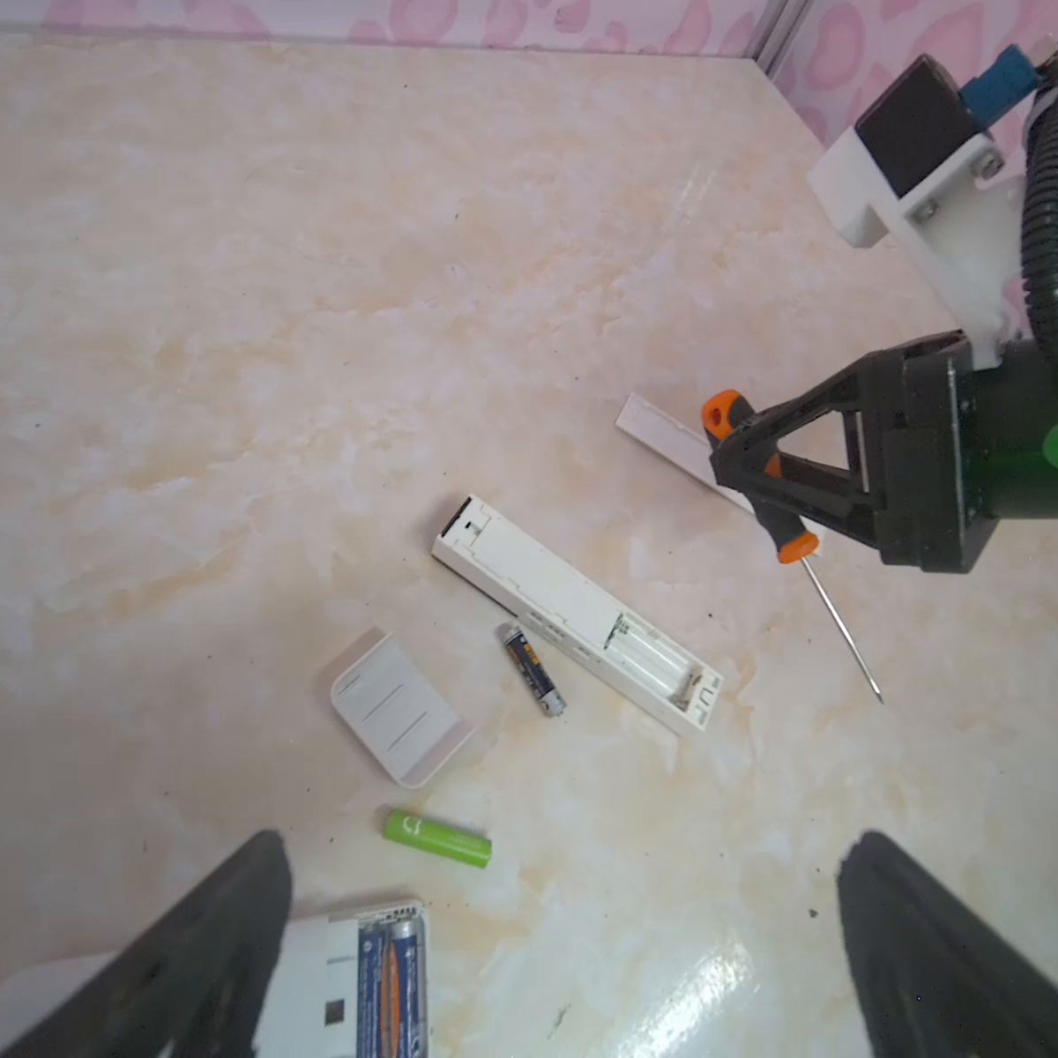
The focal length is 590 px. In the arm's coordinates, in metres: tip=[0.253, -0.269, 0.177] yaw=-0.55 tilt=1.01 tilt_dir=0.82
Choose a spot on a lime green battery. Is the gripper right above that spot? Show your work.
Lime green battery: pixel (413, 831)
Where the gripper would land: (424, 880)
Error right in the image ≈ -0.007 m
Error up in the image ≈ 0.016 m
Image right, in the arm's axes = (cos(yaw), sin(yaw)) = (cos(-0.55), sin(-0.55)) = (0.853, -0.523)
Image up, in the arm's axes = (-sin(yaw), cos(yaw)) = (0.523, 0.853)
Move = error right * image right + error up * image up = -0.007 * (0.853, -0.523) + 0.016 * (0.523, 0.853) = (0.002, 0.017) m
Target = tip + move = (0.253, -0.269) + (0.002, 0.017) = (0.255, -0.252) m
Length of the move = sqrt(0.002^2 + 0.017^2) = 0.017 m
Lined up (within 0.02 m)? 0.017 < 0.02, so yes
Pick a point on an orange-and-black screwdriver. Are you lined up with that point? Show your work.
Orange-and-black screwdriver: pixel (794, 541)
Where the gripper would land: (424, 880)
Error right in the image ≈ 0.145 m
Error up in the image ≈ 0.127 m
Image right, in the arm's axes = (cos(yaw), sin(yaw)) = (cos(-0.55), sin(-0.55)) = (0.853, -0.523)
Image up, in the arm's axes = (-sin(yaw), cos(yaw)) = (0.523, 0.853)
Move = error right * image right + error up * image up = 0.145 * (0.853, -0.523) + 0.127 * (0.523, 0.853) = (0.190, 0.032) m
Target = tip + move = (0.253, -0.269) + (0.190, 0.032) = (0.443, -0.237) m
Length of the move = sqrt(0.190^2 + 0.032^2) = 0.193 m
Lined up (within 0.02 m)? 0.193 >= 0.02, so no
